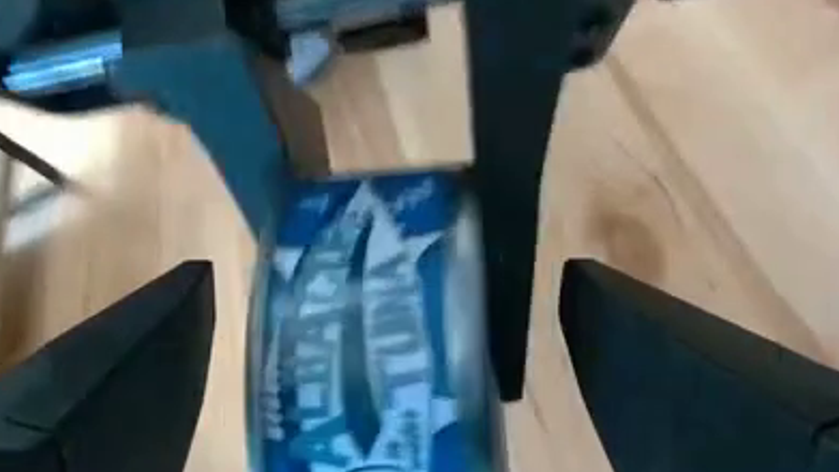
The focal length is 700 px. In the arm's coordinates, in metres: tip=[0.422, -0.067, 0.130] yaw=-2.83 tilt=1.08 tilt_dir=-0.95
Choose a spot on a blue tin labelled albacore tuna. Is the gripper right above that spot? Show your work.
Blue tin labelled albacore tuna: pixel (374, 404)
Going straight down, the gripper lands at: (396, 294)
Gap right in the image ~ -0.005 m
Gap up in the image ~ -0.017 m
Image right, in the arm's axes = (cos(yaw), sin(yaw)) = (cos(-2.83), sin(-2.83)) = (-0.952, -0.307)
Image up, in the arm's axes = (-sin(yaw), cos(yaw)) = (0.307, -0.952)
Move = gap right * image right + gap up * image up = -0.005 * (-0.952, -0.307) + (-0.017) * (0.307, -0.952) = (0.000, 0.018) m
Goal = tip + move = (0.422, -0.067) + (0.000, 0.018) = (0.422, -0.049) m
Length of the move = sqrt(0.000**2 + 0.018**2) = 0.018 m
Lined up (within 0.02 m)? 0.018 < 0.02, so yes
